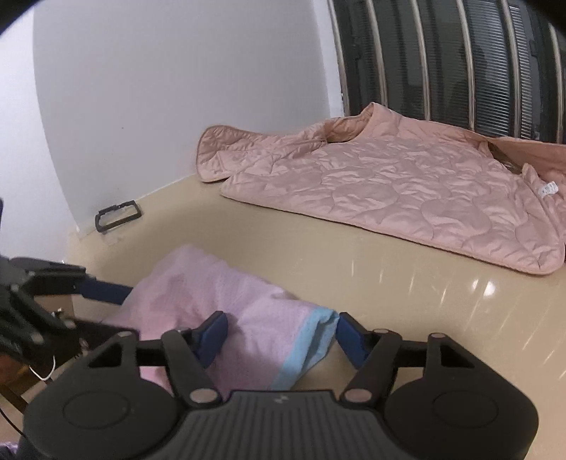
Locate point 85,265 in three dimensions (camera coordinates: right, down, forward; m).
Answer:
(-0.288, 0.012, 0.303)

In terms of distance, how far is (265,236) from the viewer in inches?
11.14

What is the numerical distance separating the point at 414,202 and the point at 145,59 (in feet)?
1.954

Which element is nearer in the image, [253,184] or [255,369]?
[255,369]

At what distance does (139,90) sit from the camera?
42.0 centimetres

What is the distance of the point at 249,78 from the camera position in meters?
0.601

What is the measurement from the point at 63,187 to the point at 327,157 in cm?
53.5

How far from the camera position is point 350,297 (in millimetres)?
192

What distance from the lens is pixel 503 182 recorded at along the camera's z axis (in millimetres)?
317

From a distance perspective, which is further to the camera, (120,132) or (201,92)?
(201,92)

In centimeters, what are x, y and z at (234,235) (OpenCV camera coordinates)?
(-5.7, -2.4, 29.8)

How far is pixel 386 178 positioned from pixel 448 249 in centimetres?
18.3

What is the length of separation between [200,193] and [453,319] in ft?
1.430

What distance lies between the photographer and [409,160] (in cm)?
43.2

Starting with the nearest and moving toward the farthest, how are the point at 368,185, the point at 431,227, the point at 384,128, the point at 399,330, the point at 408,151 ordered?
the point at 399,330 → the point at 431,227 → the point at 368,185 → the point at 408,151 → the point at 384,128

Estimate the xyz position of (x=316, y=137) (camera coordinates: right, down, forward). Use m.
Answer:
(0.076, -0.278, 0.569)

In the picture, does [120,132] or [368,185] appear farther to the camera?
[120,132]

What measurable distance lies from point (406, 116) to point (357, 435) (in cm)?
82.5

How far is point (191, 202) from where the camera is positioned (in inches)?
16.51

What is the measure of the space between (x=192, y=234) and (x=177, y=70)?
44.8cm

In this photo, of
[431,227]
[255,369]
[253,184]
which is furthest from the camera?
[253,184]

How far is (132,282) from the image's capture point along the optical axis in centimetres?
25.0

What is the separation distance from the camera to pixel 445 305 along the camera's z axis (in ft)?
0.544
